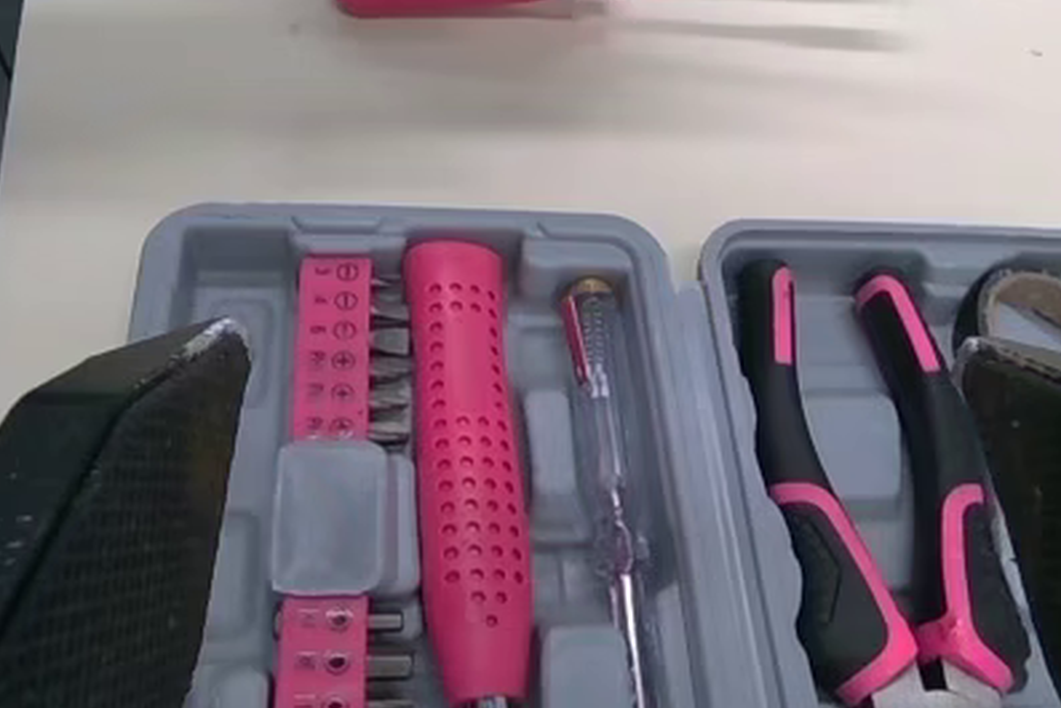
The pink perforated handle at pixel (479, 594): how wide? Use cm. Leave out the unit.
2.1

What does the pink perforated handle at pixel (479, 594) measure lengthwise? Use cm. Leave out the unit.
9.7

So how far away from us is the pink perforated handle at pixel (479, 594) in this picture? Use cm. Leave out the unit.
19.8

